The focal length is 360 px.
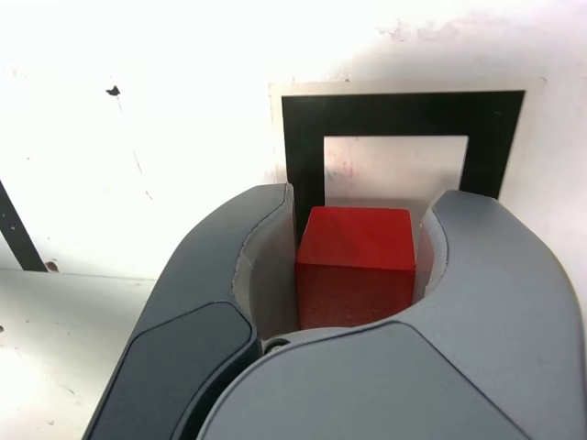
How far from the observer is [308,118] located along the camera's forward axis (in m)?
0.159

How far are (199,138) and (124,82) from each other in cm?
4.2

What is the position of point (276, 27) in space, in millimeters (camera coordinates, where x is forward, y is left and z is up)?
(143, 6, 77)

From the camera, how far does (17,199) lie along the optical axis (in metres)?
0.212

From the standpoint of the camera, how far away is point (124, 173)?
19.0 centimetres

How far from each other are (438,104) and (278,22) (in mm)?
73

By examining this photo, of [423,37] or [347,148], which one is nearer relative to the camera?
[423,37]

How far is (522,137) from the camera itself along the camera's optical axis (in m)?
0.148

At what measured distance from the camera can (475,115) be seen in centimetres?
14.7

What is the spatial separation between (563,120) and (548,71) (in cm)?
2.1

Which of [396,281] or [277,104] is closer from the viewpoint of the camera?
[396,281]

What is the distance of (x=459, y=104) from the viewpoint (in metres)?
0.146

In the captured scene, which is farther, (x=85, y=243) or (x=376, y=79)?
(x=85, y=243)

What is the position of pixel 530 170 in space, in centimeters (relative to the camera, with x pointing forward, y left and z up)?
(15.4, -10.4, 2.2)

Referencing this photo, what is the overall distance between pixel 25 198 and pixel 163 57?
130mm

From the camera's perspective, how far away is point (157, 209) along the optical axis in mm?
198

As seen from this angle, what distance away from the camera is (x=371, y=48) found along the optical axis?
141mm
